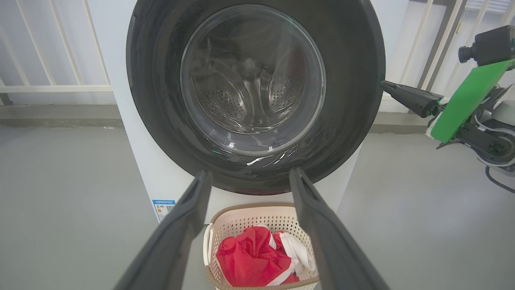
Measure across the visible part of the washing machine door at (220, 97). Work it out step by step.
Real size: about 47.1 cm
Endpoints: (132, 97), (381, 97)
Size in the image = 381 - 132 = 249 px
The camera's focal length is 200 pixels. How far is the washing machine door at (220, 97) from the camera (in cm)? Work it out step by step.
Distance = focal length * real size / size in the image = 200 * 47.1 / 249 = 37.8 cm
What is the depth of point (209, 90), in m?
0.463
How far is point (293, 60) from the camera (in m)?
0.402
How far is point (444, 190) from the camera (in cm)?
81.8
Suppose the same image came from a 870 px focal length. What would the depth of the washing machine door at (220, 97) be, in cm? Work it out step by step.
Distance = focal length * real size / size in the image = 870 * 47.1 / 249 = 164.6 cm
